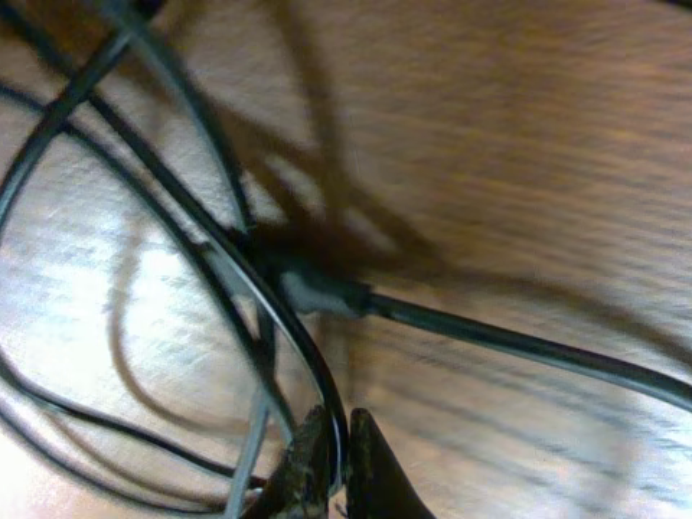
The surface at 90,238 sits 11.1 cm from the camera.
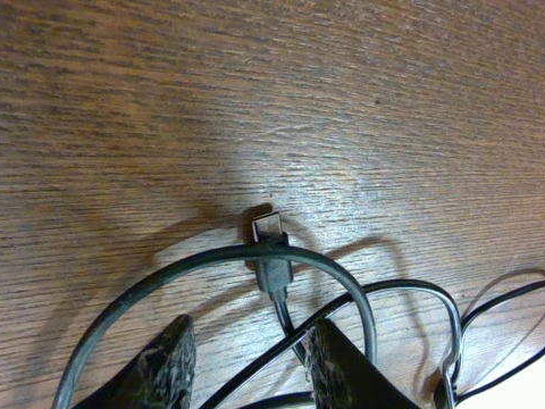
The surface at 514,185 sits 14.8 cm from the camera.
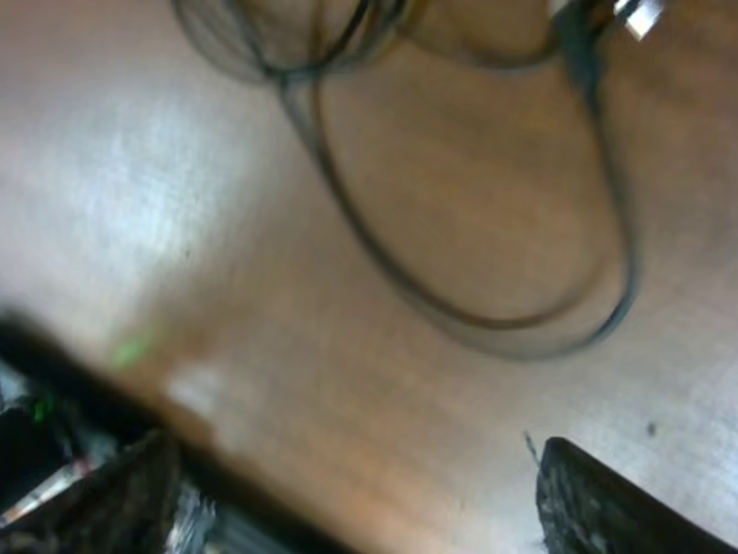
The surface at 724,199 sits 16.8 cm from the camera.
